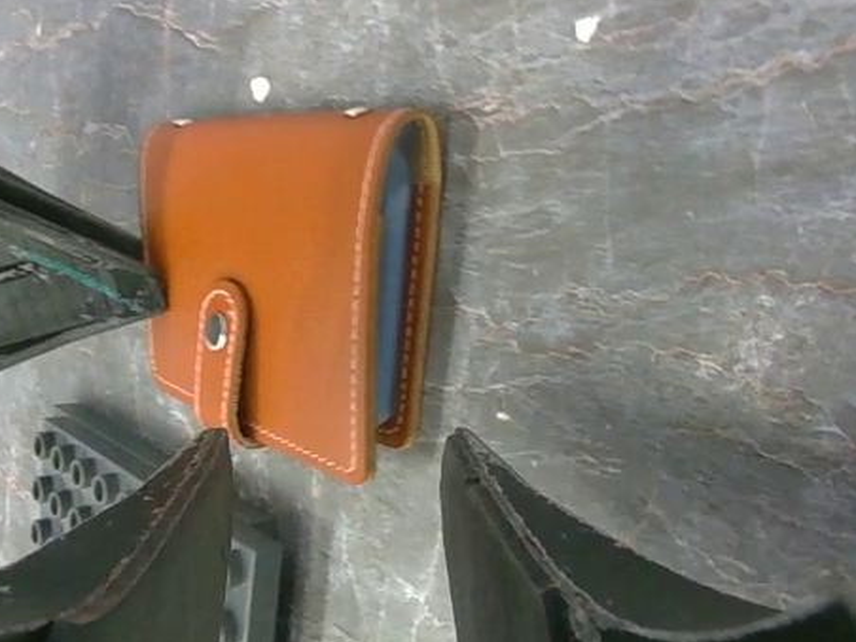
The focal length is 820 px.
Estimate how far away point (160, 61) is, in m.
0.26
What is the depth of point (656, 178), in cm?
13.7
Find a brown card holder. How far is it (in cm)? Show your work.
Pixel: (267, 182)
Endpoints: (290, 114), (290, 453)
Span in the image = 453 - 114 = 339 px
Actual span: about 7.8 cm
Depth = focal length * actual span / span in the image = 820 * 7.8 / 339 = 18.9 cm
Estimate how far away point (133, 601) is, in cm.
7.6
